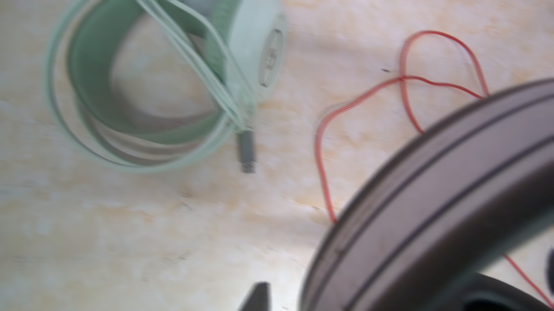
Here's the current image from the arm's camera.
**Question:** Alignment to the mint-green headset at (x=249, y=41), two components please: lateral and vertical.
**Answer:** 4.0 centimetres to the left, 9.3 centimetres up

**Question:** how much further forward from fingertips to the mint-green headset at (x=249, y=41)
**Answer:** around 14.1 centimetres

